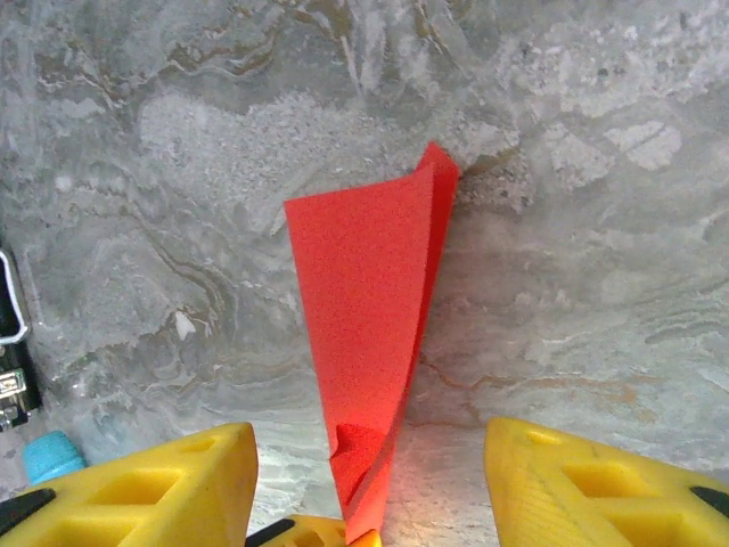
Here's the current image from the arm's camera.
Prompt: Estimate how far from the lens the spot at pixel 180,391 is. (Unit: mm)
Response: about 298 millimetres

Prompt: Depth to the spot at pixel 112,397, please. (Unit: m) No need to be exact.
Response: about 0.38 metres

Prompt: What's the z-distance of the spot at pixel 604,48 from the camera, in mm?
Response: about 115 millimetres

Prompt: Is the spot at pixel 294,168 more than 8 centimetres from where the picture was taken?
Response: yes

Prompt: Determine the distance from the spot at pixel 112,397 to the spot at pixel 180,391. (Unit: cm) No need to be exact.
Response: about 12 centimetres

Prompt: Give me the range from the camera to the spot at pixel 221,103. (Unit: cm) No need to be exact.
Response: about 21 centimetres

